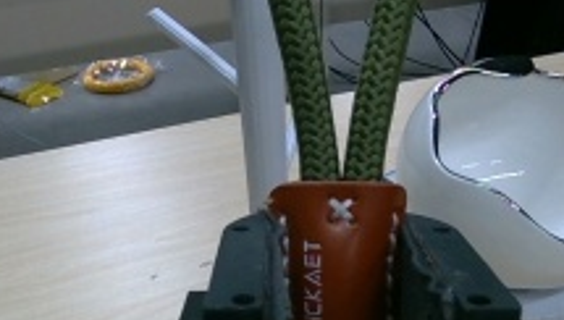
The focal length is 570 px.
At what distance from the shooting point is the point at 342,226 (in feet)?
0.31

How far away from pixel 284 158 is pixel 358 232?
169mm

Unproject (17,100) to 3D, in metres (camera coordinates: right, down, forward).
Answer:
(-0.922, -0.201, 2.025)

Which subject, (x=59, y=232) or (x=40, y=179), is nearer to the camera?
(x=59, y=232)

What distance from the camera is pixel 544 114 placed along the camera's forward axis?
13.60 inches

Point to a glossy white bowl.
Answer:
(536,187)

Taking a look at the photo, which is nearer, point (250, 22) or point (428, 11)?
point (250, 22)

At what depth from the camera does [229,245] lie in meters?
0.09

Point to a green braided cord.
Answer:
(300,35)

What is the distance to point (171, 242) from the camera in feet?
1.24

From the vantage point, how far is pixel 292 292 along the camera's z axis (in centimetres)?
9.4

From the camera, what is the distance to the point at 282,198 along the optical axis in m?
0.10

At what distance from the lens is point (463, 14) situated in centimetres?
196.4

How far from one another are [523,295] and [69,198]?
12.65 inches

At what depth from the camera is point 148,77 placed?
7.008ft

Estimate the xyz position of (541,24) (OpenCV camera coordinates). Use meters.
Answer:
(0.685, -0.353, 1.530)

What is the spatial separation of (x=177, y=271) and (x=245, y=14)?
18.6 cm

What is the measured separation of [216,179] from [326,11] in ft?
4.57

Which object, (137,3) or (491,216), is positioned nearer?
(491,216)
